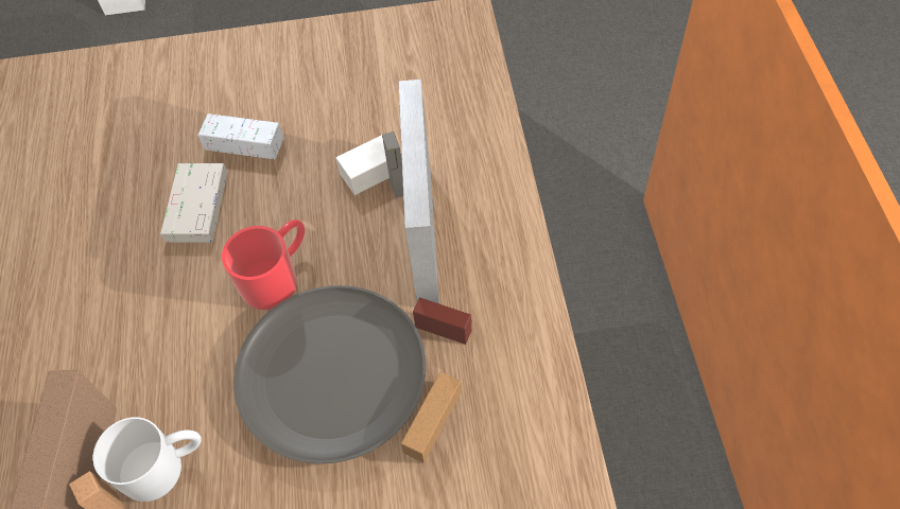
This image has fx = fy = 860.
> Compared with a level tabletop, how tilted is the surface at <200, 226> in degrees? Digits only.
0
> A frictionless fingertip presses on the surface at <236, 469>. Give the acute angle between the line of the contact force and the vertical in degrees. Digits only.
0
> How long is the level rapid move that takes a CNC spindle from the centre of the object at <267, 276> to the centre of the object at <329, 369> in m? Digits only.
0.16
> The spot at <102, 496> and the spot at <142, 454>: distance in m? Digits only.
0.09
